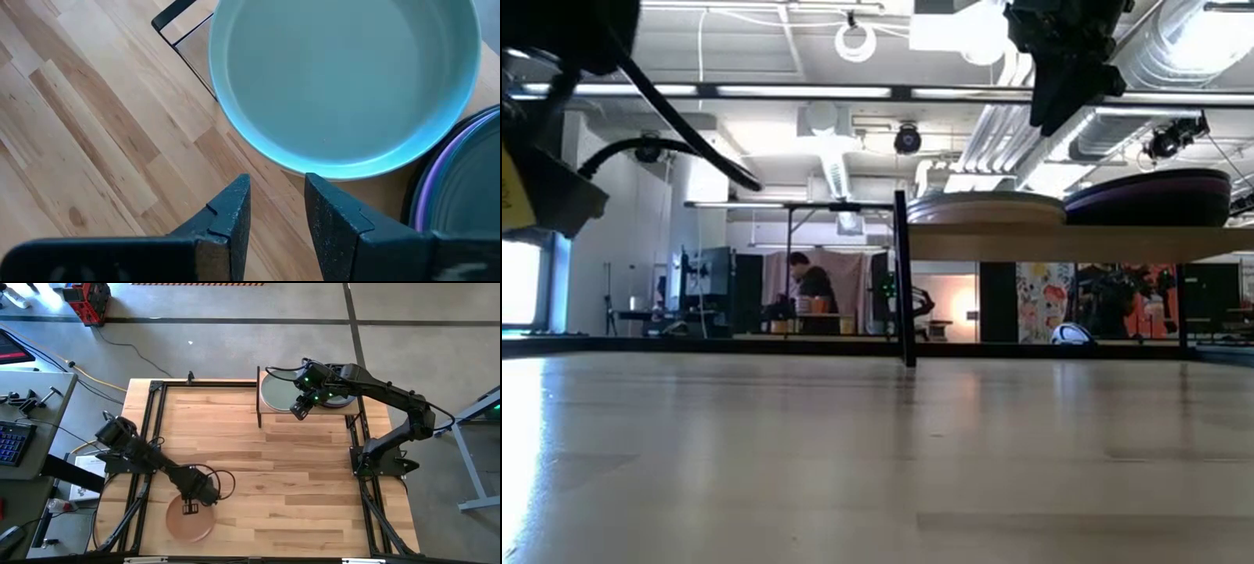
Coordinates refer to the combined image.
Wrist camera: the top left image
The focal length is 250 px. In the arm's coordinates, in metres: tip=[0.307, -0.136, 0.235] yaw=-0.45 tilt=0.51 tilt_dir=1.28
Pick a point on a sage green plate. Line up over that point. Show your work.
Sage green plate: pixel (343, 78)
Spot straight below the gripper: (277, 179)
Offset right in the picture ≈ 0.049 m
Offset up in the picture ≈ 0.076 m
Picture right, in the arm's axes = (cos(yaw), sin(yaw)) = (cos(-0.45), sin(-0.45)) = (0.900, -0.435)
Picture up, in the arm's axes = (-sin(yaw), cos(yaw)) = (0.435, 0.900)
Move = offset right * picture right + offset up * picture up = 0.049 * (0.900, -0.435) + 0.076 * (0.435, 0.900) = (0.077, 0.047) m
Goal = tip + move = (0.307, -0.136) + (0.077, 0.047) = (0.384, -0.089) m
Distance to move = sqrt(0.077^2 + 0.047^2) = 0.090 m
Lined up already (within 0.02 m)? 0.090 >= 0.02, so no
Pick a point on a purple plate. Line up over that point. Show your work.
Purple plate: pixel (427, 184)
Spot straight below the gripper: (277, 179)
Offset right in the picture ≈ 0.096 m
Offset up in the picture ≈ -0.001 m
Picture right, in the arm's axes = (cos(yaw), sin(yaw)) = (cos(-0.45), sin(-0.45)) = (0.900, -0.435)
Picture up, in the arm's axes = (-sin(yaw), cos(yaw)) = (0.435, 0.900)
Move = offset right * picture right + offset up * picture up = 0.096 * (0.900, -0.435) + (-0.001) * (0.435, 0.900) = (0.086, -0.043) m
Goal = tip + move = (0.307, -0.136) + (0.086, -0.043) = (0.393, -0.179) m
Distance to move = sqrt(0.086^2 + (-0.043)^2) = 0.096 m
Lined up already (within 0.02 m)? 0.096 >= 0.02, so no
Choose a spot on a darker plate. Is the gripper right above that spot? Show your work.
Darker plate: pixel (469, 194)
Spot straight below the gripper: (277, 179)
Offset right in the picture ≈ 0.125 m
Offset up in the picture ≈ -0.008 m
Picture right, in the arm's axes = (cos(yaw), sin(yaw)) = (cos(-0.45), sin(-0.45)) = (0.900, -0.435)
Picture up, in the arm's axes = (-sin(yaw), cos(yaw)) = (0.435, 0.900)
Move = offset right * picture right + offset up * picture up = 0.125 * (0.900, -0.435) + (-0.008) * (0.435, 0.900) = (0.109, -0.062) m
Goal = tip + move = (0.307, -0.136) + (0.109, -0.062) = (0.416, -0.198) m
Distance to move = sqrt(0.109^2 + (-0.062)^2) = 0.125 m
Lined up (within 0.02 m)? 0.125 >= 0.02, so no
